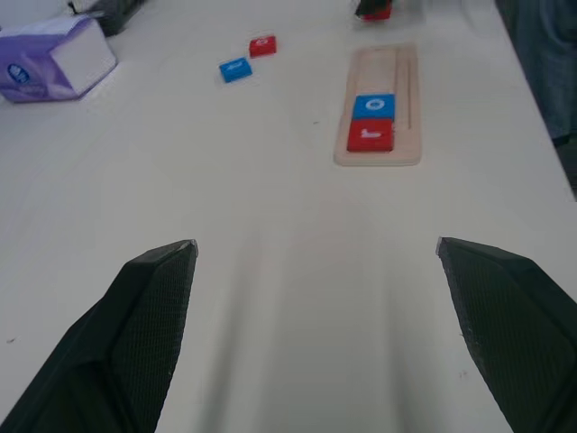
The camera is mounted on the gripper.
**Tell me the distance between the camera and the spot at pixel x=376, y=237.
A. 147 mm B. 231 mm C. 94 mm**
B

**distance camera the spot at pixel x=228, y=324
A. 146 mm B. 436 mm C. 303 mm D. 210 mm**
D

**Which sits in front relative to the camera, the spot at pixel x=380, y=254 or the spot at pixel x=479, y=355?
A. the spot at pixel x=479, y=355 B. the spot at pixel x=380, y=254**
A

